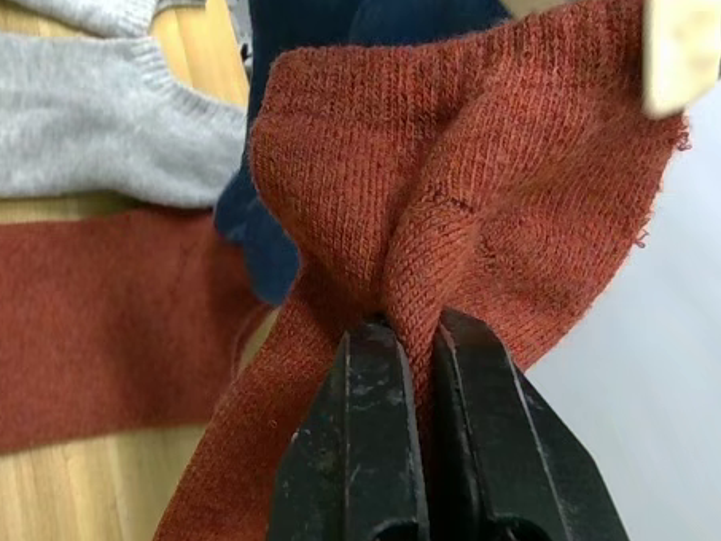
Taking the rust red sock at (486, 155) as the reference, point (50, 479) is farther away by 129 millimetres.
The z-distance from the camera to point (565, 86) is 96 millimetres.
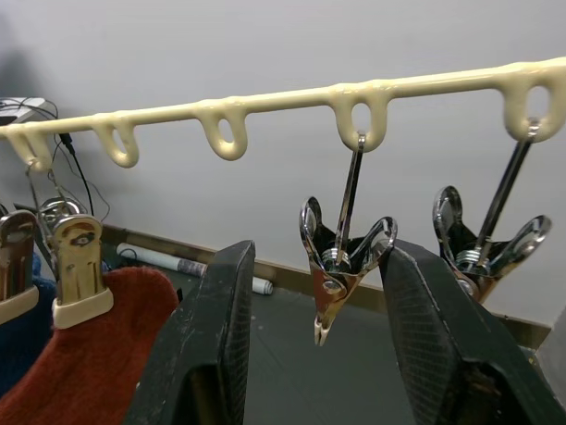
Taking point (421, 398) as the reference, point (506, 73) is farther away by 28 millimetres.
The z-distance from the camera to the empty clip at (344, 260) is 115 millimetres.
